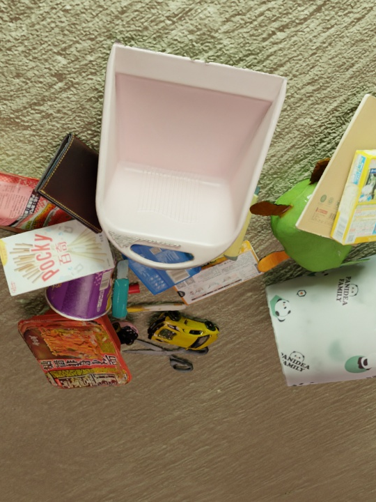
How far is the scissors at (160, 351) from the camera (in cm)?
129.0
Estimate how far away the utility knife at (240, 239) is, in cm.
101.1
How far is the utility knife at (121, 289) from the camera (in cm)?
107.4
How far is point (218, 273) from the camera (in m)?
1.10
